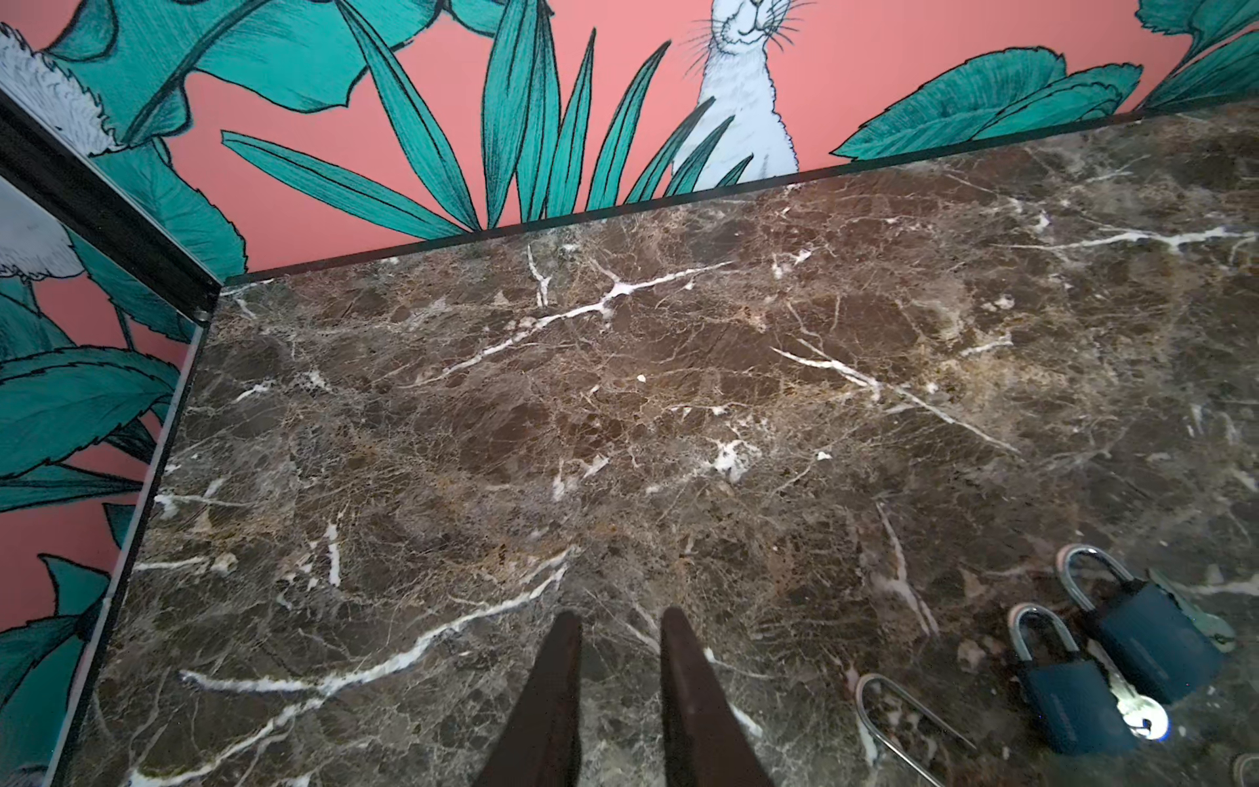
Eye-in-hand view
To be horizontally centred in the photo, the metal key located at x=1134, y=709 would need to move left.
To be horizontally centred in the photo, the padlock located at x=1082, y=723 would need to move left.
